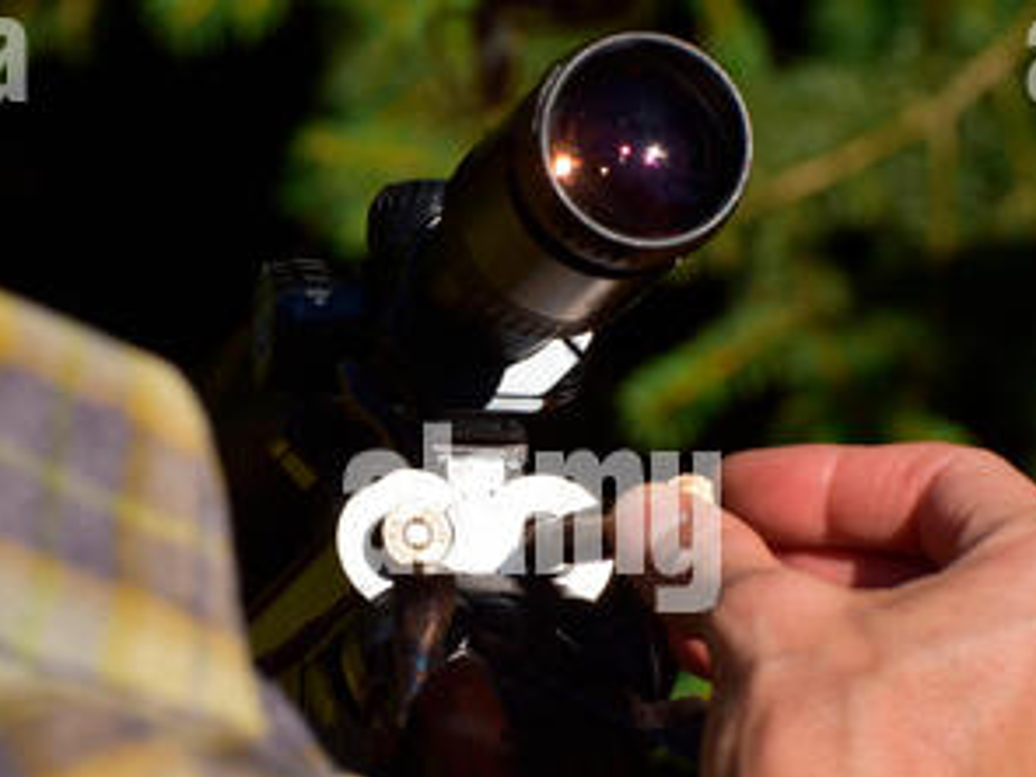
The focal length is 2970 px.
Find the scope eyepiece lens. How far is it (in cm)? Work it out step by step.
Position in the image: (645, 141)
Edge pixels: (558, 85), (736, 197)
Apparent size = √((736 − 558)² + (197 − 85)²) = 210 px
Actual size ≈ 4.2 cm
Distance = focal length × actual size / apparent size = 2970 × 4.2 / 210 = 59.4 cm
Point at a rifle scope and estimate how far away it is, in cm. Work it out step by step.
Position in the image: (579, 197)
Edge pixels: (411, 337), (722, 71)
Apparent size = √((722 − 411)² + (337 − 71)²) = 409 px
Actual size ≈ 8.1 cm
Distance = focal length × actual size / apparent size = 2970 × 8.1 / 409 = 58.8 cm
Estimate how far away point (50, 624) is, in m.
0.429
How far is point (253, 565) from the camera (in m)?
0.631
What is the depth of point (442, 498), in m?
0.577
